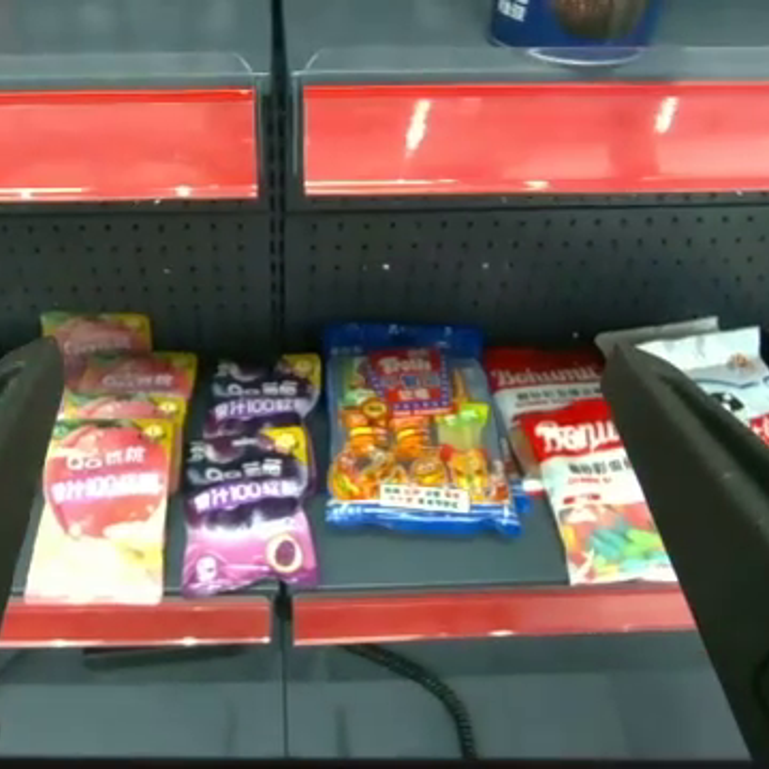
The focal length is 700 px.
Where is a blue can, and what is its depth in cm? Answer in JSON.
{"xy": [565, 41], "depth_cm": 26.0}
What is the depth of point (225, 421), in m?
0.658
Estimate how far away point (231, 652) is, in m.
0.908
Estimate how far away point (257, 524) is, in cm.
57.8
